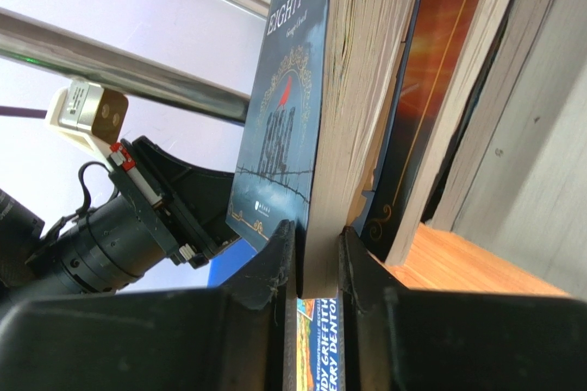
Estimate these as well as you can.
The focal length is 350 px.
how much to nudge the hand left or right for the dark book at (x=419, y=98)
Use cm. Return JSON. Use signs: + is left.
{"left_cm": -4.1}
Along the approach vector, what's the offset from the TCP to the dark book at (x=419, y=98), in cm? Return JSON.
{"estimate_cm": 4.0}
